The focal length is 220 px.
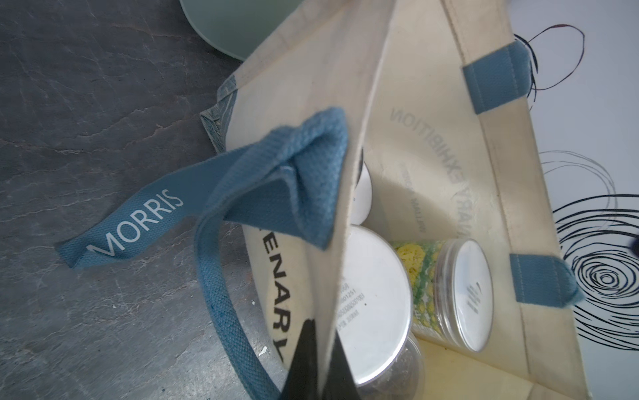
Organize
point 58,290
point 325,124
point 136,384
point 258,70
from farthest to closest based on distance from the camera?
point 136,384
point 58,290
point 258,70
point 325,124

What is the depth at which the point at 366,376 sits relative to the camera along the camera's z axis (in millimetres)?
116

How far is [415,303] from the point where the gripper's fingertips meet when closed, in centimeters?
12.5

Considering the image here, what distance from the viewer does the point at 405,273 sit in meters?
0.14

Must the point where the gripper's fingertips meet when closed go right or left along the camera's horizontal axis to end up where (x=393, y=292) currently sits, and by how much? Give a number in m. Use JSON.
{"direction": "right", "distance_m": 0.046}

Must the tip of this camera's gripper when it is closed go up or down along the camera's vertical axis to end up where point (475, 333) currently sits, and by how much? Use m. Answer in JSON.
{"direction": "down", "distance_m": 0.049}

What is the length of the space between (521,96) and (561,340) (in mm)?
187

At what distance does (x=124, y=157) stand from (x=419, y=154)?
0.29m

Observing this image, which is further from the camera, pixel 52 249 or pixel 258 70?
pixel 52 249

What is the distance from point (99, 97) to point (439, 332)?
0.35 metres

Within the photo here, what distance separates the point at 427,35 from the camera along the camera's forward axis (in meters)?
0.17

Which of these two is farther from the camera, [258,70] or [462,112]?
[462,112]

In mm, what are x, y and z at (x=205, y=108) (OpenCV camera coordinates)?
(-127, -99, 253)

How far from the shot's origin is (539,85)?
1.752 feet

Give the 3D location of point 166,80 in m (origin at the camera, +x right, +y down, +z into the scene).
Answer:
(-0.158, -0.119, 0.233)

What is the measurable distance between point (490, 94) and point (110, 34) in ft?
1.13

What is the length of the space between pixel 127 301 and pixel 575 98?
85.2 cm

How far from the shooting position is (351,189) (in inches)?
2.72

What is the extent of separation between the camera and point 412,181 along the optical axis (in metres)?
0.25

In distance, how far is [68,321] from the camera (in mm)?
176

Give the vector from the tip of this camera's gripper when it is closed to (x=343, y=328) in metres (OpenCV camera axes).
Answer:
(0.014, 0.014, 0.026)

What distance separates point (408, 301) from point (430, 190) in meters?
0.14

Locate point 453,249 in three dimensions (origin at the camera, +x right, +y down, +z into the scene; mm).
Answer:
(114, 37, 188)

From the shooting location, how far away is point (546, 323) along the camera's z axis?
0.19 m

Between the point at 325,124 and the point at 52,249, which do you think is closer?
the point at 325,124

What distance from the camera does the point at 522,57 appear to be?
160 millimetres

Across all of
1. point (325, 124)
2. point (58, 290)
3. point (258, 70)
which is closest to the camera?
point (325, 124)
